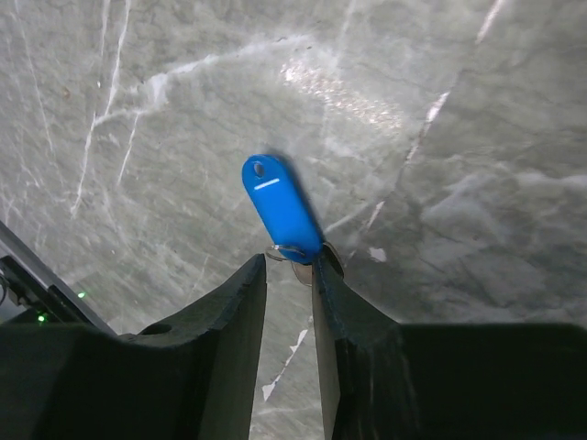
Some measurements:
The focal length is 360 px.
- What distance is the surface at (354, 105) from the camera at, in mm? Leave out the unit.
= 116
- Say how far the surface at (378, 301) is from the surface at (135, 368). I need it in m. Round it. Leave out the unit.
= 0.12
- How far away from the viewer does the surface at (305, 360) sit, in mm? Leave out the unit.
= 189
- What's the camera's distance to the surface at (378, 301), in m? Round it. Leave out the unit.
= 0.15
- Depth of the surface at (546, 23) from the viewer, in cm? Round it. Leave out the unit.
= 8
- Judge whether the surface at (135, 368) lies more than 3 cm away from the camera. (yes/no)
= yes
